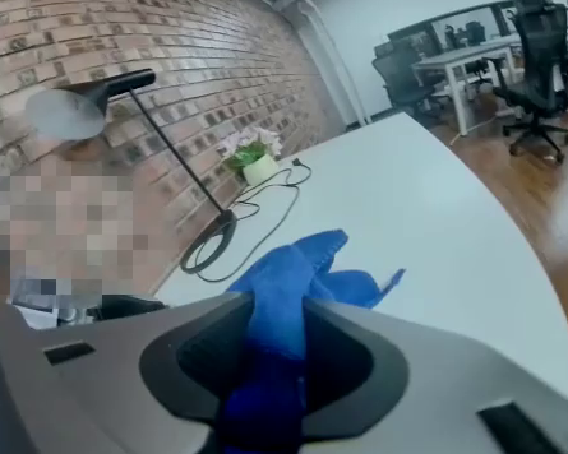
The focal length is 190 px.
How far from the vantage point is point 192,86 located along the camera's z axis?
21.09 inches

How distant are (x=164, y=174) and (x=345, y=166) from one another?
46.7 cm

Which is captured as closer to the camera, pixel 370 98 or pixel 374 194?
pixel 374 194

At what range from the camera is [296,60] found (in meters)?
1.747

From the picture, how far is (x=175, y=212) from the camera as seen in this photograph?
1.532ft

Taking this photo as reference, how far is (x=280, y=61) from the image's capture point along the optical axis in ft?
4.281

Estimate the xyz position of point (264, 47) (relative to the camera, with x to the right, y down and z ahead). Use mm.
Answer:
(-145, -1397, 1109)

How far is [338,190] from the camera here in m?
0.360

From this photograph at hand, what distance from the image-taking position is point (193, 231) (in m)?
0.506

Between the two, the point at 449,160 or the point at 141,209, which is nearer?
the point at 449,160

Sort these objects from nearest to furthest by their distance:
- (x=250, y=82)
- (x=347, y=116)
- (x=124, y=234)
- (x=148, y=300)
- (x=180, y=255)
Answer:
(x=148, y=300)
(x=124, y=234)
(x=180, y=255)
(x=250, y=82)
(x=347, y=116)

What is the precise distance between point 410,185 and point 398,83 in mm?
2722

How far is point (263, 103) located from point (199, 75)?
0.438 metres

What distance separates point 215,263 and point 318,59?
12.299 feet

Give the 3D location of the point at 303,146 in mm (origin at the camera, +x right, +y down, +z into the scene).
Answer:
(139, -572, 1277)

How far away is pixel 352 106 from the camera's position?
2911 mm

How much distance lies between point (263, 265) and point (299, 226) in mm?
226

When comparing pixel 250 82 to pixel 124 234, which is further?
pixel 250 82

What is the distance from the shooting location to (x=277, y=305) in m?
0.101

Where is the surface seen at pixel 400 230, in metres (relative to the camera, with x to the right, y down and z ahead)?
(0.140, 0.007, 0.215)

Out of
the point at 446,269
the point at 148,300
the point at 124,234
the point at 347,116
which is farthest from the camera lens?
the point at 347,116

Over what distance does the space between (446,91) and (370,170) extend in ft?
10.637

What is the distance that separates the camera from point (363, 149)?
446mm
